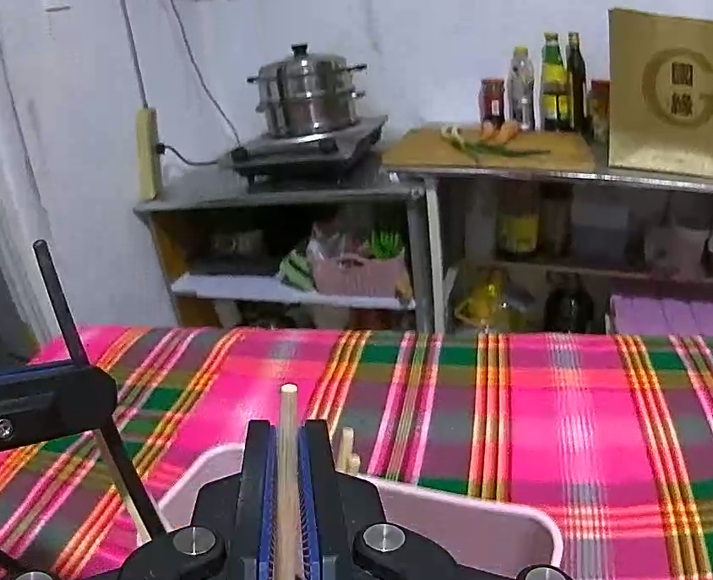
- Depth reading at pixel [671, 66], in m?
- Around 0.77 m.
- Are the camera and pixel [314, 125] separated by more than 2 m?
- No
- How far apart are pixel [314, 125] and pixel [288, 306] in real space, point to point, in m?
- Best guess: 0.54 m.
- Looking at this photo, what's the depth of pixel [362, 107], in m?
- Maybe 1.45 m.
